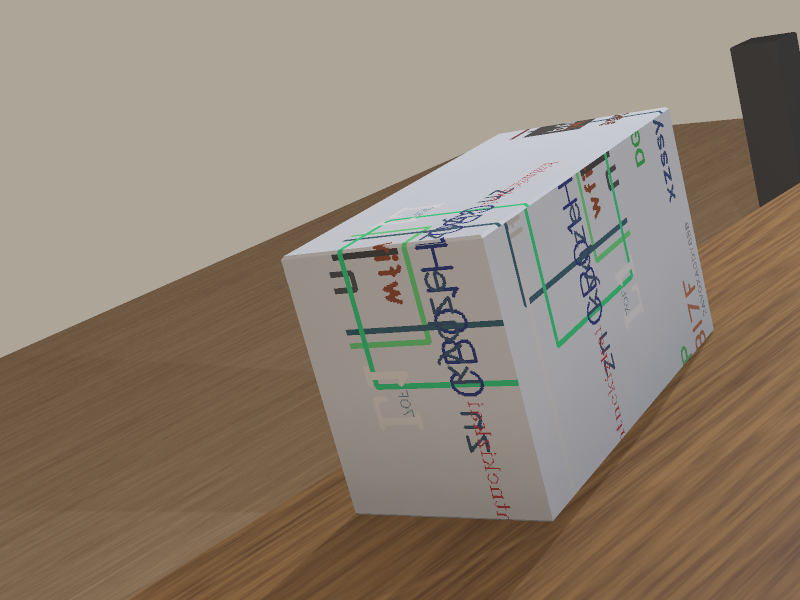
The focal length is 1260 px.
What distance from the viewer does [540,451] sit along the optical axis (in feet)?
1.031

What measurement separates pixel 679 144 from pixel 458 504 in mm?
5188

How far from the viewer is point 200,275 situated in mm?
5324

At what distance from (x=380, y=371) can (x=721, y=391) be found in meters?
0.107

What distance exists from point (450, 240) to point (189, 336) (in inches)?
163.95

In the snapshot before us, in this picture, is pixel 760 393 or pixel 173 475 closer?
pixel 760 393

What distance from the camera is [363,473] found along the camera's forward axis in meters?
0.345

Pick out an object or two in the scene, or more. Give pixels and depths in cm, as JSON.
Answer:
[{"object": "box", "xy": [504, 318], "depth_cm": 30.4}]

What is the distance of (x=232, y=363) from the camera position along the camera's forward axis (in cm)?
393.9

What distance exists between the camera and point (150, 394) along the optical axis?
3.850m

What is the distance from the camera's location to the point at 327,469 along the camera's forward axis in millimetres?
2908

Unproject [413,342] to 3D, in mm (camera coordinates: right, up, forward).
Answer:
(3, -11, 320)

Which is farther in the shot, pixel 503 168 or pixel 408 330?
pixel 503 168

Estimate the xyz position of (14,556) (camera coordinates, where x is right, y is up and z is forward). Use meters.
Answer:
(-0.887, -0.590, 2.898)

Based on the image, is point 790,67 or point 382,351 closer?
point 382,351

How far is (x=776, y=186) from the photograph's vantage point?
328.3 centimetres

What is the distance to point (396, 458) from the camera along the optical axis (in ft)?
1.106

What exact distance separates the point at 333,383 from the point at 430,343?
36 millimetres
